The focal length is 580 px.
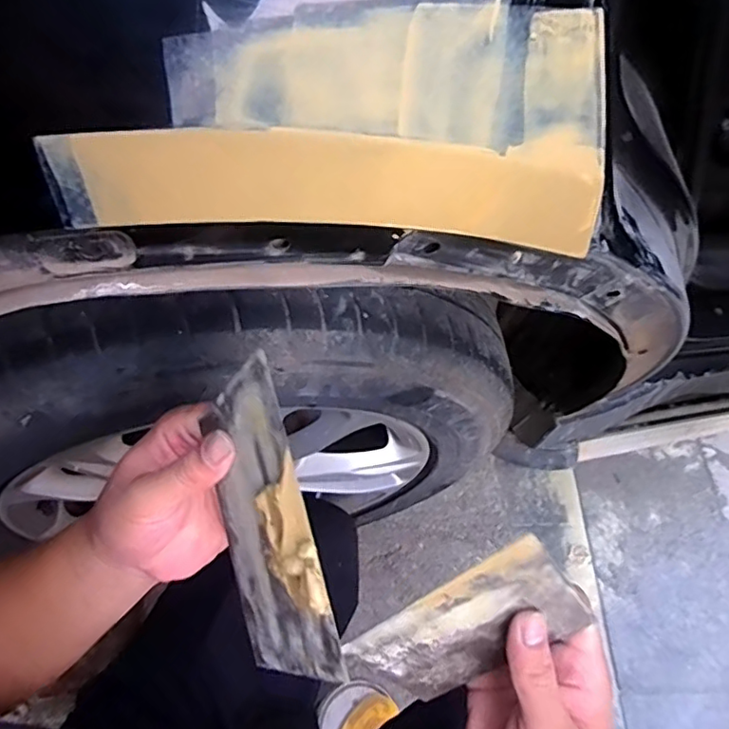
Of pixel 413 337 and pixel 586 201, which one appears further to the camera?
pixel 413 337

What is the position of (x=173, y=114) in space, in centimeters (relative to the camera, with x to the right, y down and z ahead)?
(-6.5, -8.5, 20.0)

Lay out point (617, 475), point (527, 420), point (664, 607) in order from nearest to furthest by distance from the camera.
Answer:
point (527, 420)
point (664, 607)
point (617, 475)

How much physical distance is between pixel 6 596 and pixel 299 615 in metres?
0.214

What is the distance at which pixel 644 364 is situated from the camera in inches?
22.81

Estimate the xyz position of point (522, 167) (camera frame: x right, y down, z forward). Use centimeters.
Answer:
(6.8, -8.5, 25.3)

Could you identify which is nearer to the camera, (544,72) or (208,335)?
(544,72)

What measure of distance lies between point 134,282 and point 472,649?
27.2 cm

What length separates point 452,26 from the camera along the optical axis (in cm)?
20.8

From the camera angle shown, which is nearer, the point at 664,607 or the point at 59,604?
the point at 59,604

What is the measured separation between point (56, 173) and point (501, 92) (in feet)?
0.553

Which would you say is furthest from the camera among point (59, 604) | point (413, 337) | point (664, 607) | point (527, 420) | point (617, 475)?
point (617, 475)

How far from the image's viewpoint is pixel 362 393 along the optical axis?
477 millimetres

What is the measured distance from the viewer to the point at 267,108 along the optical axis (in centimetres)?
20.6

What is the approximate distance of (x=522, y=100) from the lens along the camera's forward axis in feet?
0.763

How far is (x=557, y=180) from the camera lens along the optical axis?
26.4 cm

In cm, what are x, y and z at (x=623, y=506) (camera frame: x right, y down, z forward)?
(51.8, 28.4, 117.1)

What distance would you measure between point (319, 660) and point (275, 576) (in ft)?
0.140

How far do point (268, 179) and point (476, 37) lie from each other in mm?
93

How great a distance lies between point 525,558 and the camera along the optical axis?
0.290 meters

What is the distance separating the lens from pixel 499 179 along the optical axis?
0.836 feet

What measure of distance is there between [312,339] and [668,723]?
3.294ft

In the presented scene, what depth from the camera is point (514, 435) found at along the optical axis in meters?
0.829
